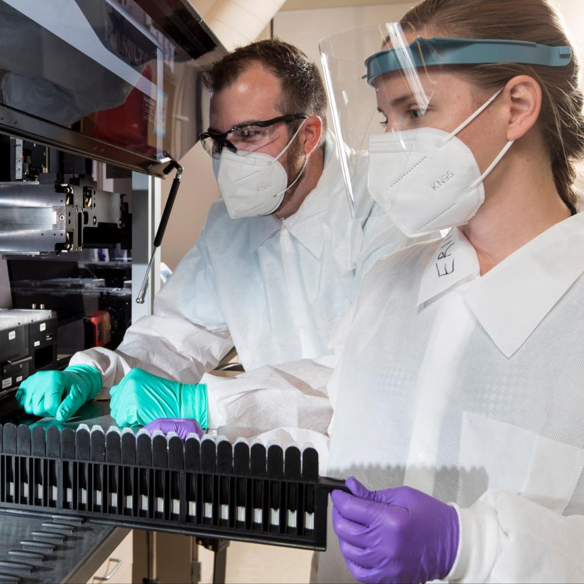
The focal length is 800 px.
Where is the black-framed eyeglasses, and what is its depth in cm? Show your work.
Location: (247, 134)
Endpoints: (203, 146), (307, 117)
Apparent size = √((307 - 203)² + (146 - 117)²) = 108 px
Actual size ≈ 15.5 cm
Distance = focal length × actual size / apparent size = 800 × 15.5 / 108 = 114.8 cm
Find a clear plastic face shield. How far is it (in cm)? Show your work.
Location: (412, 123)
Endpoints: (404, 231), (419, 37)
Apparent size = √((419 - 404)² + (231 - 37)²) = 195 px
Actual size ≈ 17.8 cm
Distance = focal length × actual size / apparent size = 800 × 17.8 / 195 = 73.0 cm
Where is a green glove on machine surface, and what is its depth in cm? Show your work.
Location: (156, 400)
Endpoints: (111, 397), (206, 402)
Apparent size = √((206 - 111)² + (402 - 397)²) = 95 px
Actual size ≈ 11.5 cm
Distance = focal length × actual size / apparent size = 800 × 11.5 / 95 = 96.8 cm
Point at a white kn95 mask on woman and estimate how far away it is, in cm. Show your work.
Location: (427, 177)
Endpoints: (367, 187), (511, 145)
Apparent size = √((511 - 367)² + (187 - 145)²) = 150 px
Actual size ≈ 13.8 cm
Distance = focal length × actual size / apparent size = 800 × 13.8 / 150 = 73.6 cm
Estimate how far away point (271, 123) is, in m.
1.131
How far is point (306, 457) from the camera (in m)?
0.644
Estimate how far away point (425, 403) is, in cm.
72.9
